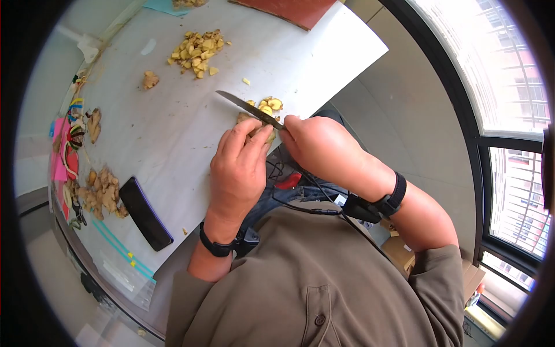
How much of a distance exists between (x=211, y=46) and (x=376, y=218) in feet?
1.40

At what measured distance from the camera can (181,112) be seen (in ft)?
0.89

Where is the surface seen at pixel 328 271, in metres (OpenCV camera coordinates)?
(0.055, 0.132, 0.199)

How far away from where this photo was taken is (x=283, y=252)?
0.877 ft

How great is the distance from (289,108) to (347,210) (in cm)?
19.9

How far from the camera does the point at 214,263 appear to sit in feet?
0.93

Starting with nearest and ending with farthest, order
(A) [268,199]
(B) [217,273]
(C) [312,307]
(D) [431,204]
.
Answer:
(C) [312,307] < (D) [431,204] < (B) [217,273] < (A) [268,199]

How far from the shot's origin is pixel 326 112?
58.8cm

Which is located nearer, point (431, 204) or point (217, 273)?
point (431, 204)

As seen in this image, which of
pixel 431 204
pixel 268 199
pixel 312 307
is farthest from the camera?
pixel 268 199

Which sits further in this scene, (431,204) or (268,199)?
(268,199)

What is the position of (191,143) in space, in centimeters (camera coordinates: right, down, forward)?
(-16.7, -4.8, 28.3)

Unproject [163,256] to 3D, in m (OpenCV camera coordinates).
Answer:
(-0.278, 0.197, 0.298)

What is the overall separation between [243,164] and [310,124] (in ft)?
0.34

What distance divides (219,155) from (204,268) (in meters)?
0.23

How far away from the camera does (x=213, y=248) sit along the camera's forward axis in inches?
10.71

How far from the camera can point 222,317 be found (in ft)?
0.52

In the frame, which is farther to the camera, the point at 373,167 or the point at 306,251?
the point at 306,251

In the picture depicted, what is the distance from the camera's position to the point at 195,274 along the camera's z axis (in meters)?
0.28

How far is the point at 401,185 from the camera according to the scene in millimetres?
213

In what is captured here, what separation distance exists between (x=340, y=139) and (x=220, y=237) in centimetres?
24.1

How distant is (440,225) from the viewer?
19.2cm

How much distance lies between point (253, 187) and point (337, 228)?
173mm
